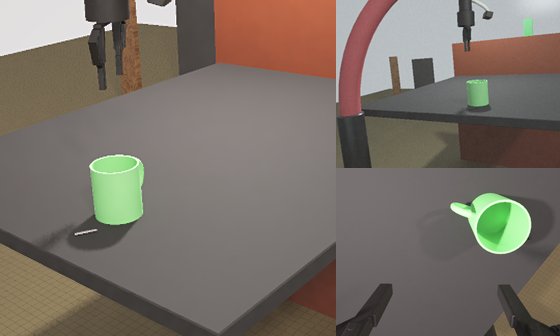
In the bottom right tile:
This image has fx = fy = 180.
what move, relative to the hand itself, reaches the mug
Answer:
Right: 3.6 in / up: 0.3 in / forward: 7.7 in
